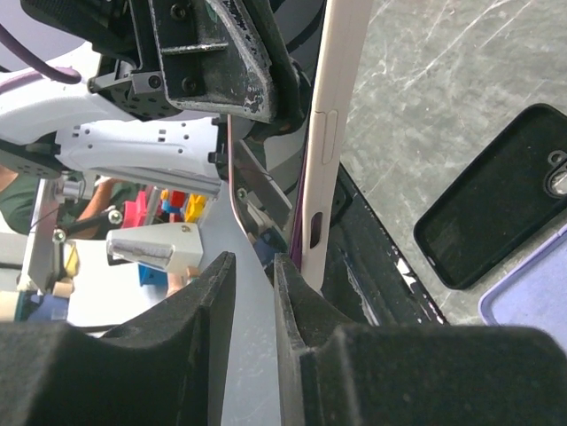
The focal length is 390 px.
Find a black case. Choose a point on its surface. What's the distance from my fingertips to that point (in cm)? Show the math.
Where the fingertips would meet: pixel (254, 259), depth ≈ 14.9 cm
Black case: pixel (498, 204), depth ≈ 30.5 cm
Ahead = object depth - fingertip depth = 30.5 - 14.9 = 15.6 cm
Right of the fingertips ≈ 18.9 cm
Down from the fingertips ≈ -2.4 cm
Distance = √(ahead² + right² + down²) = √(15.6² + 18.9² + (-2.4)²) = 24.6 cm
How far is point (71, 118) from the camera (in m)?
0.367
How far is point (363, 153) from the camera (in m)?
0.465
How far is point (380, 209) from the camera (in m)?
0.423
